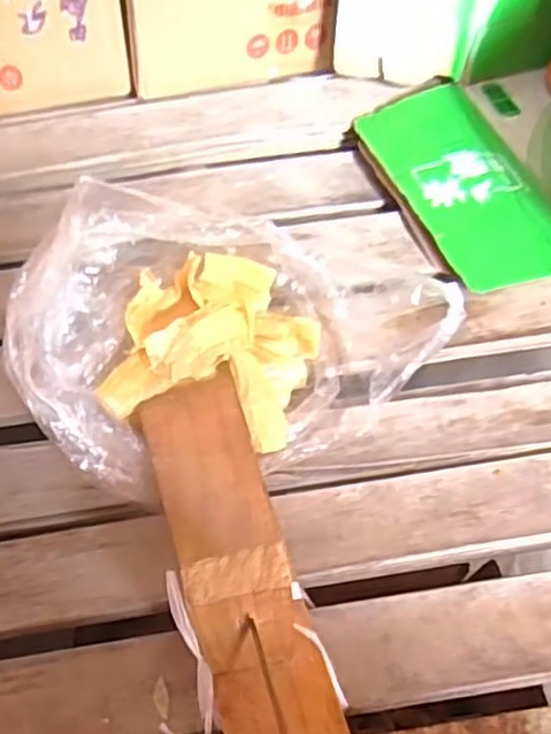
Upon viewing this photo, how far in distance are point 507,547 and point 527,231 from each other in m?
0.251

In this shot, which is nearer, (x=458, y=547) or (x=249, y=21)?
(x=458, y=547)

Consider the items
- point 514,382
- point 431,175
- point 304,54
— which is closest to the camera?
point 514,382

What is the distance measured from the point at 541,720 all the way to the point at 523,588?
0.236ft

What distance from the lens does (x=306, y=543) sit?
42.0 centimetres

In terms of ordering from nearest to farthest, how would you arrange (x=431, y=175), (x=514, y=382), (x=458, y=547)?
(x=458, y=547) < (x=514, y=382) < (x=431, y=175)

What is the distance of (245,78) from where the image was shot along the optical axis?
67.5 cm

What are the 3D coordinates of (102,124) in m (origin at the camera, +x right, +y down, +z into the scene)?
(-0.142, -0.186, 0.651)

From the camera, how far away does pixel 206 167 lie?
641mm

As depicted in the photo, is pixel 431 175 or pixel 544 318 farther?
pixel 431 175

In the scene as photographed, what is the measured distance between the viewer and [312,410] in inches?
18.28

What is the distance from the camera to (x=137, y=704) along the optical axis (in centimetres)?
36.0

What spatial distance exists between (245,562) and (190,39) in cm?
48.6

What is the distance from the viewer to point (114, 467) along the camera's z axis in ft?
1.372

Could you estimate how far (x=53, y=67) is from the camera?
0.641 meters

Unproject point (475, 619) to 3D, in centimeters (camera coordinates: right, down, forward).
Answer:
(11.0, 14.0, 39.9)

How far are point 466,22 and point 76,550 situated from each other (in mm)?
495

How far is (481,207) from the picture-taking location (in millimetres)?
587

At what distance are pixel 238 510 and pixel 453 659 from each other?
0.142 meters

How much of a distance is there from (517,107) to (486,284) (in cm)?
19.2

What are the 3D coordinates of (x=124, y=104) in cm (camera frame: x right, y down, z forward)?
(-12.8, -20.7, 67.4)

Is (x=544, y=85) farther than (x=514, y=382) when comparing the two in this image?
Yes

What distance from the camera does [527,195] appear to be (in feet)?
1.964
